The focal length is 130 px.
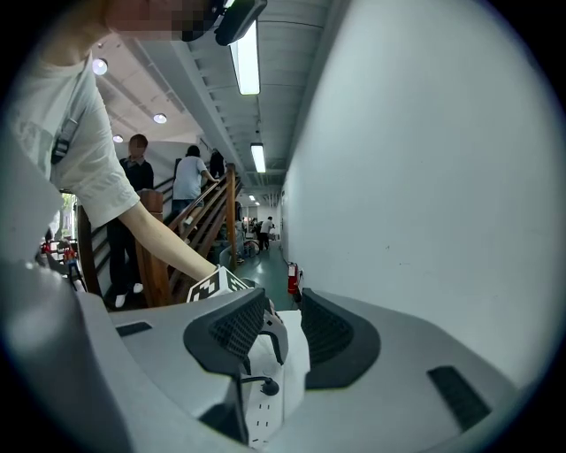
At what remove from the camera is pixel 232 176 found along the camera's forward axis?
257.4 centimetres

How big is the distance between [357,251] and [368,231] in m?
0.114

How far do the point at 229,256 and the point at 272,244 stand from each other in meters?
2.492

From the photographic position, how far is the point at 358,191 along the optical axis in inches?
20.08

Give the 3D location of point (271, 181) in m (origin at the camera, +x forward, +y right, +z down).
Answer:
(3.774, -0.364, -1.257)

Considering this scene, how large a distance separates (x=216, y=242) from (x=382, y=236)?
2.267 meters

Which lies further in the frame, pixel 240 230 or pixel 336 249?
pixel 240 230

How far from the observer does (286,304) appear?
162.5 centimetres

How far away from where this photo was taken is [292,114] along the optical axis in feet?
5.053

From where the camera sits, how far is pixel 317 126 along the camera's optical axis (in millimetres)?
902

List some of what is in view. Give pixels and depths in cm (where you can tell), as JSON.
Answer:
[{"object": "plug", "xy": [267, 387]}, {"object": "strip", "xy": [265, 417]}, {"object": "wooden stair rail", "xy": [232, 208], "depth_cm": 260.0}]

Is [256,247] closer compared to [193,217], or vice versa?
[193,217]

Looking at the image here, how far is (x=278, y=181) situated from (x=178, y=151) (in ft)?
9.115

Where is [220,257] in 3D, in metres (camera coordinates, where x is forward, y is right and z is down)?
(1.996, -1.009, 0.529)

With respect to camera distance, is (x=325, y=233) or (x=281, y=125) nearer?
(x=325, y=233)

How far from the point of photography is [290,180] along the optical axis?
2.428m

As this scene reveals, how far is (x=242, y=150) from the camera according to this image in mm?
2508

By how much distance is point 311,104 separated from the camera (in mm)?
970
